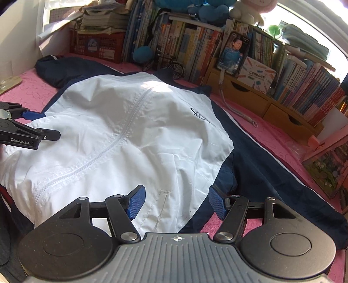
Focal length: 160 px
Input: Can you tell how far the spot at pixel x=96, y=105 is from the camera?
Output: 29.6 centimetres, roughly.
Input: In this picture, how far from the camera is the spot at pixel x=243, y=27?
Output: I'd say 41.9 centimetres.
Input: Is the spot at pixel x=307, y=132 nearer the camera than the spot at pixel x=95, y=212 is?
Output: No.
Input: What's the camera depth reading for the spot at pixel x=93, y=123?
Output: Approximately 28.7 centimetres.
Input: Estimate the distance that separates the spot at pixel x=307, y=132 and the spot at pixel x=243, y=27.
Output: I get 44.3 centimetres.
